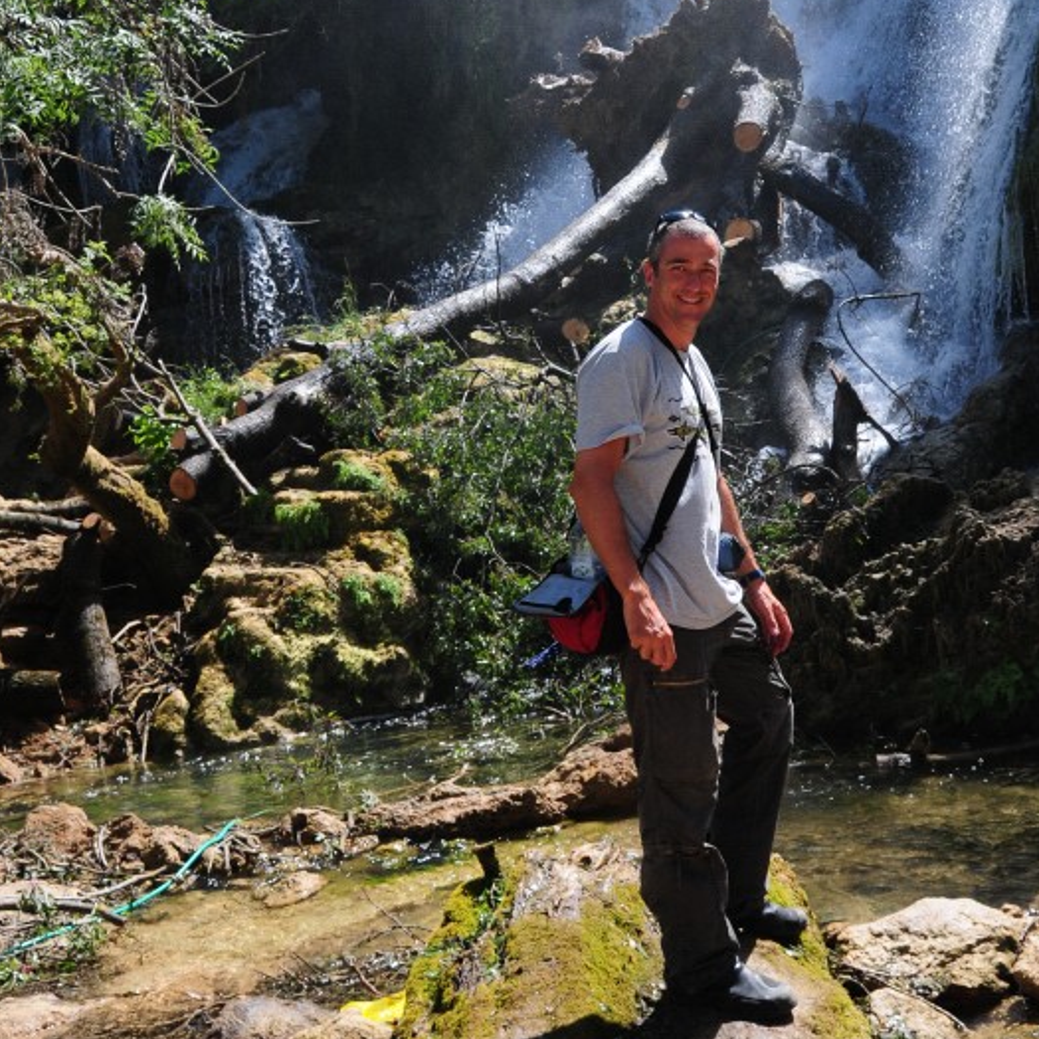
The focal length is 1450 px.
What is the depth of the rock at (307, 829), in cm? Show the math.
Edge pixels: (273, 831), (349, 831)
Physical span ≈ 31.6 cm
Apparent span = 349 − 273 = 76 px
Depth = focal length × physical span / apparent span = 1450 × 31.6 / 76 = 602.9 cm
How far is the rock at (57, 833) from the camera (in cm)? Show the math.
Edge pixels: (19, 831), (96, 831)
Physical span ≈ 31.8 cm
Apparent span = 96 − 19 = 77 px
Depth = focal length × physical span / apparent span = 1450 × 31.8 / 77 = 598.8 cm
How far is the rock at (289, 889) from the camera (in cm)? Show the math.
Edge pixels: (258, 901), (323, 875)
Physical span ≈ 25.9 cm
Apparent span = √((323 − 258)² + (901 − 875)²) = 70 px
Depth = focal length × physical span / apparent span = 1450 × 25.9 / 70 = 536.5 cm
